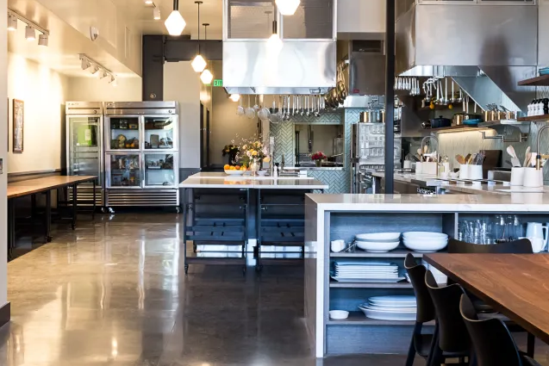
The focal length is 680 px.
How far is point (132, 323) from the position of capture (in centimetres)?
483

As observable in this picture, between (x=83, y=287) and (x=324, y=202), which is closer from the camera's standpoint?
(x=324, y=202)

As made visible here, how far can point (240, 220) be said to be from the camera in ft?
22.7

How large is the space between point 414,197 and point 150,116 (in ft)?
28.0

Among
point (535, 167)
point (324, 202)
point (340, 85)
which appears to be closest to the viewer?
point (324, 202)

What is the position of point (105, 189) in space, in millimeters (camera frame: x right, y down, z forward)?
(-3080, 121, 12235)

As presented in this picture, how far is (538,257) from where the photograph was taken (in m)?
3.23

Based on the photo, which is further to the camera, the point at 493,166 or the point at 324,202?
the point at 493,166

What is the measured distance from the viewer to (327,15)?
8.22m

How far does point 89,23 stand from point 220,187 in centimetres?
316

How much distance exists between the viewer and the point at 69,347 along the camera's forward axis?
4.21 meters

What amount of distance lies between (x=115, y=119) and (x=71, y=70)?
1177mm

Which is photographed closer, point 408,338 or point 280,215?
point 408,338

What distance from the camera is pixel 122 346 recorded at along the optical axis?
4.26 meters

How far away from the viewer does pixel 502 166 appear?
750cm

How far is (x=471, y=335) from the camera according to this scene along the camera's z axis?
6.95ft

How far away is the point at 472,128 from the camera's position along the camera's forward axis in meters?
8.43

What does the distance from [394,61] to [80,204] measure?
6823mm

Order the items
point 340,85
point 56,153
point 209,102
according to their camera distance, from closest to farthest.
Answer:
point 340,85
point 56,153
point 209,102

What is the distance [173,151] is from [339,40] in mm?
3997

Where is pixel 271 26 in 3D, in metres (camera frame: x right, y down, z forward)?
(-0.05, -1.90, 8.21)

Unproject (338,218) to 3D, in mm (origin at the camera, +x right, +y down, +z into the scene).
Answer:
(400, 223, 4372)

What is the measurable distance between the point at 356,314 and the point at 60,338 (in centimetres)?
192
